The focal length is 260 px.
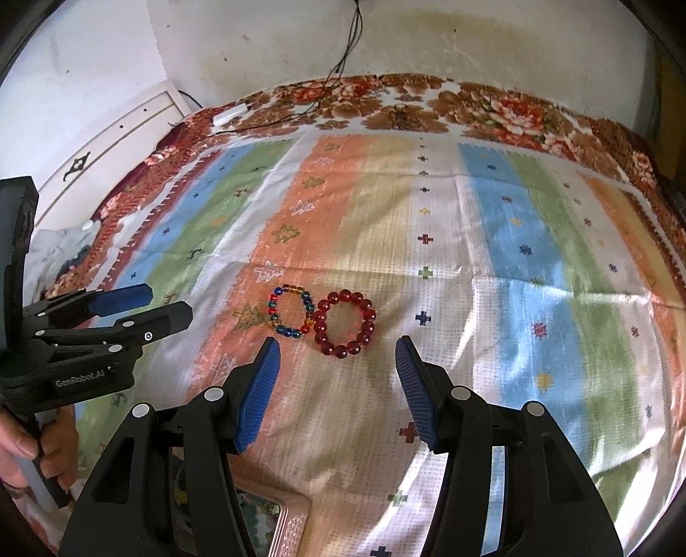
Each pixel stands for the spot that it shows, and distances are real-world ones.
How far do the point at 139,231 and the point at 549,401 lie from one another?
2.435 ft

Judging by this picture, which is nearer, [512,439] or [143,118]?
[512,439]

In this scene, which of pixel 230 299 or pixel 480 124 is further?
pixel 480 124

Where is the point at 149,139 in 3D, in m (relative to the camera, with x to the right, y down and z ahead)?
(-0.801, -0.592, 0.761)

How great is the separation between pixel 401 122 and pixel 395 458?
70.2 cm

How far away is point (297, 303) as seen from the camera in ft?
0.963

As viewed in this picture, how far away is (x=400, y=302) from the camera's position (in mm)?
272

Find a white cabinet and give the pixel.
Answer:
[115,142]

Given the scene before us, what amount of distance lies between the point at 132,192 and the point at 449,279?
0.868 m

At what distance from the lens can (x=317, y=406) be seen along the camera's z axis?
0.717 feet

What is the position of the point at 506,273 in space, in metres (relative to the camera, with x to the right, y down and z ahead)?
(0.196, -0.009, 0.269)

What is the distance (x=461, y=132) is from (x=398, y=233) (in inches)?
17.08

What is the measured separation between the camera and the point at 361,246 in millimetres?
329

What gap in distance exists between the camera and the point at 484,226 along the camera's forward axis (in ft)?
1.060

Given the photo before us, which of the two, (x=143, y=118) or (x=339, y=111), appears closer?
(x=339, y=111)

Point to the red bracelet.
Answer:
(347, 323)

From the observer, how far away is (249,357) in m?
0.257

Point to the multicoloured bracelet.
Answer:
(291, 311)

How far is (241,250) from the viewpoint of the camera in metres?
0.359

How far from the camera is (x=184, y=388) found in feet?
0.767
